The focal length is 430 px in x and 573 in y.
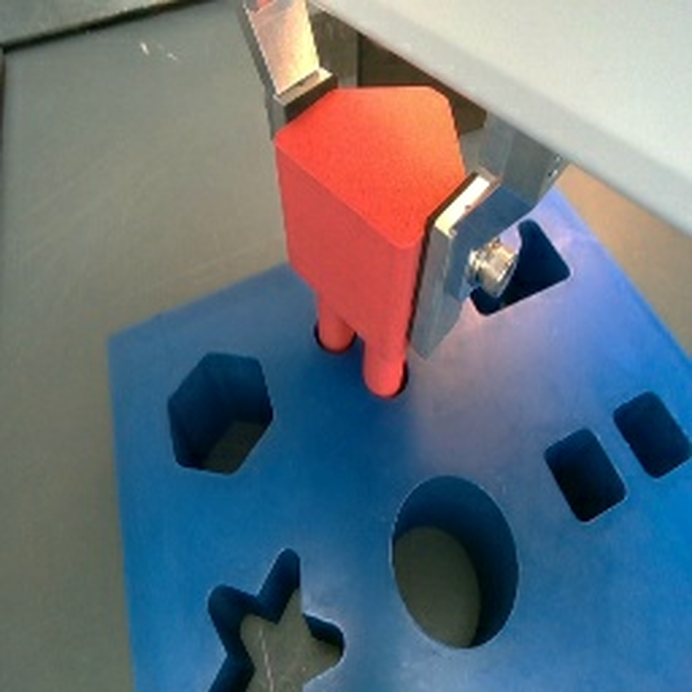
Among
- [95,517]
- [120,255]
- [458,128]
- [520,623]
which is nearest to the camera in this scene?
[520,623]

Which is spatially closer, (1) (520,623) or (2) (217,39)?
(1) (520,623)

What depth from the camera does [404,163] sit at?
12.4 cm

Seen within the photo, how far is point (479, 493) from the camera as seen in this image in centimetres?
15.6

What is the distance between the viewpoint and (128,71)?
36.2 centimetres

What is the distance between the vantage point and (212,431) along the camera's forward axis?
20.5cm

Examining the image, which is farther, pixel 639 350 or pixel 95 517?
pixel 95 517

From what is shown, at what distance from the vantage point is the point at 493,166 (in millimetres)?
93

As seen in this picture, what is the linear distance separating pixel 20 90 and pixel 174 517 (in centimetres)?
35.7

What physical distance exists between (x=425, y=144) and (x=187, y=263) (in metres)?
0.186

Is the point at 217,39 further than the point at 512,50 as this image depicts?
Yes

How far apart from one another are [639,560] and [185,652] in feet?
0.500

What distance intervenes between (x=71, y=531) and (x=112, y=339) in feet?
0.247

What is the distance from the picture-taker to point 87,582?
0.622 feet

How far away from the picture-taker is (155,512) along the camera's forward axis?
0.500 ft

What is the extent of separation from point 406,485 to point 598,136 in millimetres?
112

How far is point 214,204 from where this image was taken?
0.291 metres

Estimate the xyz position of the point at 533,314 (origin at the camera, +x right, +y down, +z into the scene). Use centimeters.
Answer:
(8.6, -1.1, 18.6)

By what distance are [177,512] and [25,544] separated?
103mm

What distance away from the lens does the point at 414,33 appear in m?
0.076

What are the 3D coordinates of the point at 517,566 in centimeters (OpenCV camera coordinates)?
(6.1, 5.5, 14.3)

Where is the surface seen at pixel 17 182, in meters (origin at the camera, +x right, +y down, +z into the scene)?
(-0.233, -0.091, 0.305)

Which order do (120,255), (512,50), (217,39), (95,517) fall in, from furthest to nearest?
1. (217,39)
2. (120,255)
3. (95,517)
4. (512,50)
